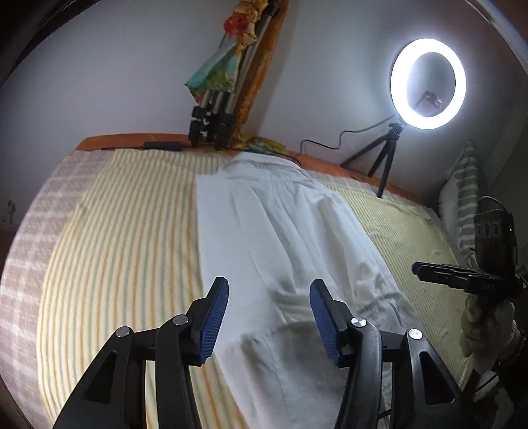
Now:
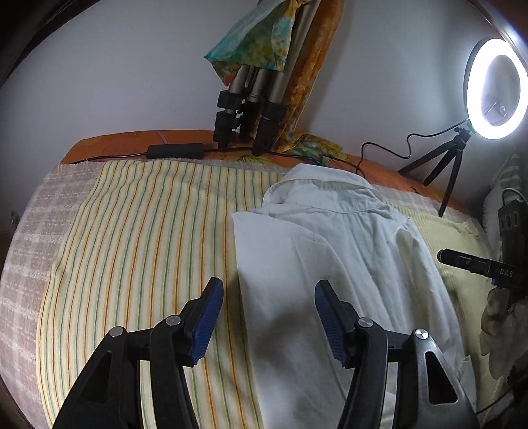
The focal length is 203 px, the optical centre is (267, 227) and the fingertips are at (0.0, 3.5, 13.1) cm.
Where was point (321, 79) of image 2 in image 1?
[264, 94]
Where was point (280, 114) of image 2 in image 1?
[232, 121]
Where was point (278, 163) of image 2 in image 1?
[231, 155]
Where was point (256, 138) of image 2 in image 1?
[217, 138]
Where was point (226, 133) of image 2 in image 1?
[197, 135]
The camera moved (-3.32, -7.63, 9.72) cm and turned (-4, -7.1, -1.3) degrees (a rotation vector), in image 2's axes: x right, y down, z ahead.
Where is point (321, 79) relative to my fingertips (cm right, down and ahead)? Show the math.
Match in image 1: (264, 94)
Lens distortion: too large to triangulate
Depth by eye ≈ 21.9 cm
Right of the camera ≈ 7.5 cm
Down from the camera ≈ -20.6 cm
From the fingertips = (right, down, depth) - fingertips = (7.5, -20.6, 21.9) - (0.0, 3.5, 13.1) = (7.5, -24.1, 8.8) cm
Is that point where the fingertips would close? no
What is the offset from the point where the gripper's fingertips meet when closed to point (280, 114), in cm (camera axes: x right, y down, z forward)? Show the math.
Match in image 1: (232, 121)
Lens distortion: too large to triangulate
Depth by eye ≈ 20.9 cm
Right of the camera ≈ 1.5 cm
Down from the camera ≈ -13.2 cm
From the fingertips = (right, down, depth) - fingertips = (1.5, -13.2, 20.9) - (0.0, 3.5, 13.1) = (1.5, -16.7, 7.8) cm
Is that point where the fingertips would close? no
